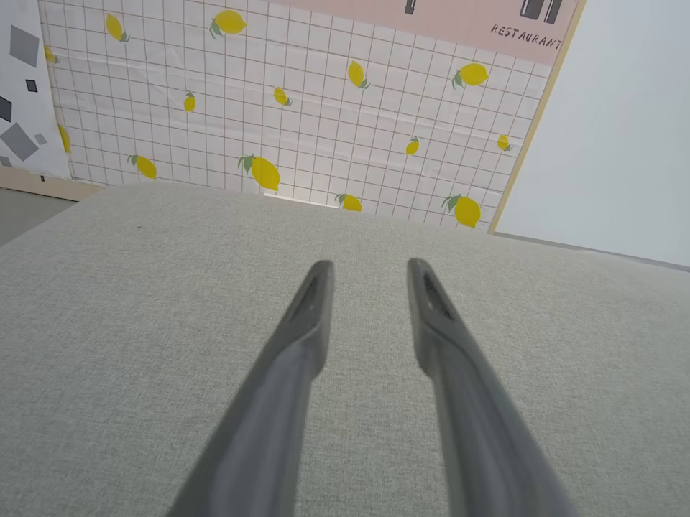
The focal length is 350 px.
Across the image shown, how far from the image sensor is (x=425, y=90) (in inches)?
33.40

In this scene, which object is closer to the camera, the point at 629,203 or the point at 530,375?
the point at 530,375

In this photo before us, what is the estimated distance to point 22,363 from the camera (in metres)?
0.225

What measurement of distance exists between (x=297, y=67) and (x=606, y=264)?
2.540 ft

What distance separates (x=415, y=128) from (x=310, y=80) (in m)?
0.291

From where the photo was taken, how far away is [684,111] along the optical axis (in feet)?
3.148

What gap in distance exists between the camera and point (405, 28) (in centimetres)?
78.0

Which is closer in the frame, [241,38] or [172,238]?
[172,238]

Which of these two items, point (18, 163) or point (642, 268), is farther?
point (18, 163)

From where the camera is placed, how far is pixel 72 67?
34.25 inches

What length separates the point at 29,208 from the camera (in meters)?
1.039

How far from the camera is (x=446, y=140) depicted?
907 mm

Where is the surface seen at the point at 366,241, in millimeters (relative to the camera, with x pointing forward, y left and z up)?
(413, -27, 21)

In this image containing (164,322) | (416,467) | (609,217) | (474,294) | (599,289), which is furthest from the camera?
(609,217)

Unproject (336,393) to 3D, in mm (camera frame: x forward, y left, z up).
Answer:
(237, 5, -90)

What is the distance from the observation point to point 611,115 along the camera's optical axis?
98.0 cm

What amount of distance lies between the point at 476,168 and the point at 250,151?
62.3 centimetres

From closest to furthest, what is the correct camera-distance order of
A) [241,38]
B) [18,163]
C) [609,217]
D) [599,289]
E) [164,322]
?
[164,322] < [599,289] < [241,38] < [18,163] < [609,217]

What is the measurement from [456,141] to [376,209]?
285 millimetres

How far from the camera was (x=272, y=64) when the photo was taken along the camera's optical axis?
32.98 inches

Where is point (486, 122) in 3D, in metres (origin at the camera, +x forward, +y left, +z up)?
(0.877, -0.367, 0.354)

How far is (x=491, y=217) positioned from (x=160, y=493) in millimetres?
1014

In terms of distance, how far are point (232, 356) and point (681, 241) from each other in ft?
5.297
